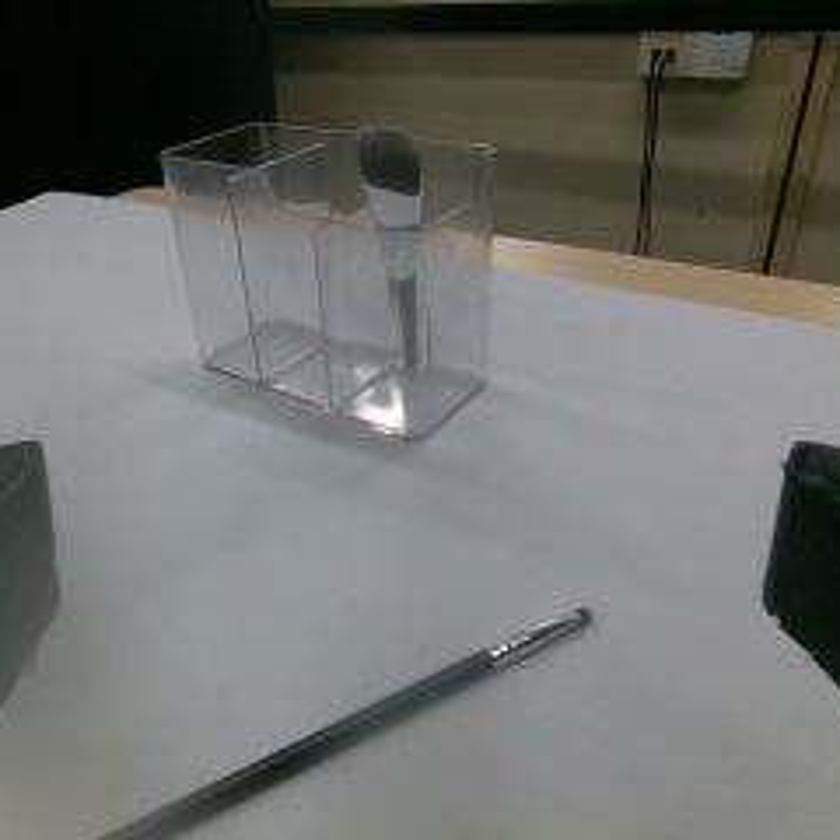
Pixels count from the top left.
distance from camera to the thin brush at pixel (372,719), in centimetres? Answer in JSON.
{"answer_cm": 19}
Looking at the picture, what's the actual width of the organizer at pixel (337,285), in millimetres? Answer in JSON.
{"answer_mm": 132}
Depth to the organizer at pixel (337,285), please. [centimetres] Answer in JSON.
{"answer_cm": 28}
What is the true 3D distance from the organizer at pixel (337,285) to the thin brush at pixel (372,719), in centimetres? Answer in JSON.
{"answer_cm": 15}
